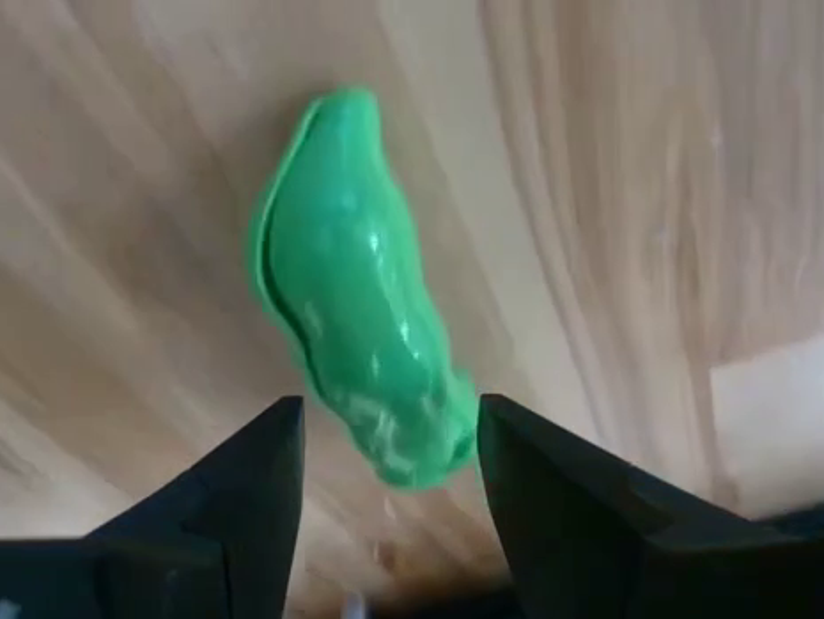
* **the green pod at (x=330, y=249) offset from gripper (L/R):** 1.2 cm left.
